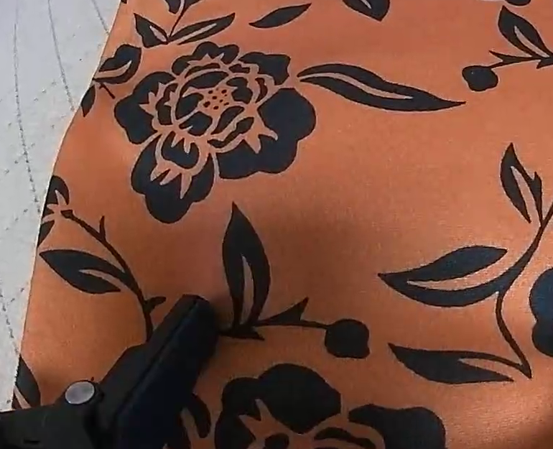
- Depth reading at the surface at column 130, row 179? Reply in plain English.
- Its depth is about 143 mm.
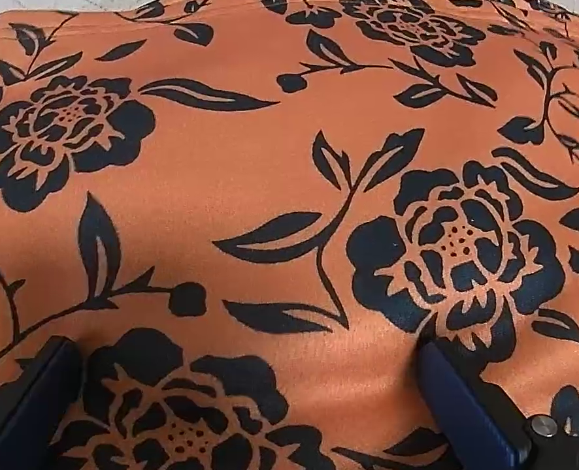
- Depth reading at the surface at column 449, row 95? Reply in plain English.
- Its depth is about 151 mm.
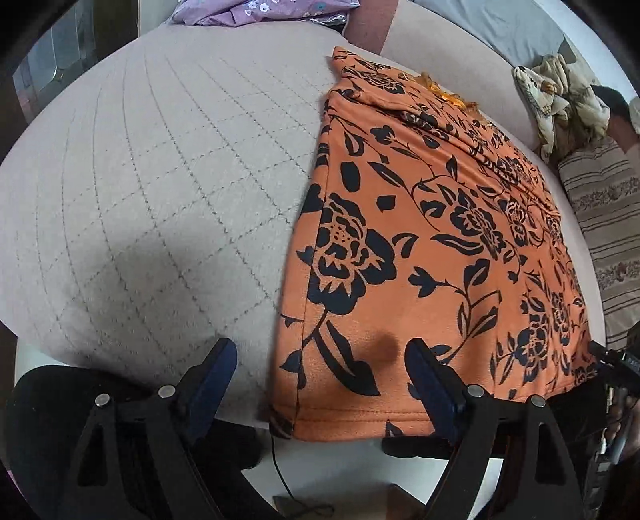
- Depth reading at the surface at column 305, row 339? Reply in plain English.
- Its depth is about 113 mm.
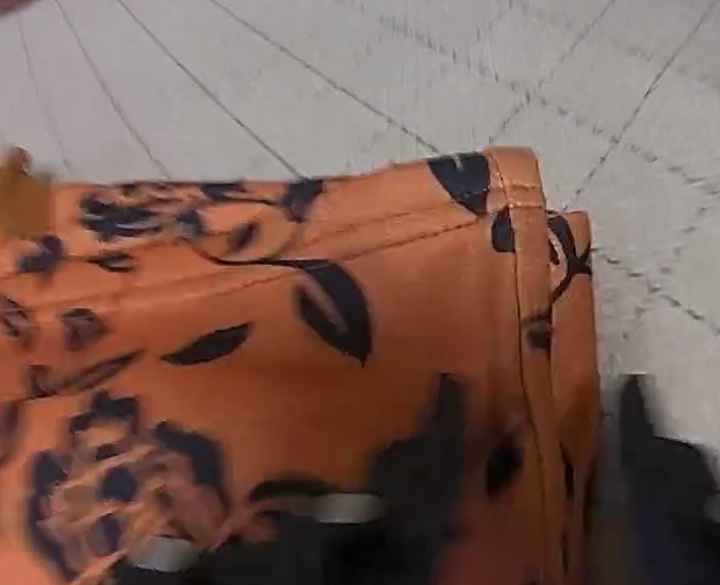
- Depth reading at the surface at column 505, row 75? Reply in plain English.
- Its depth is about 207 mm.
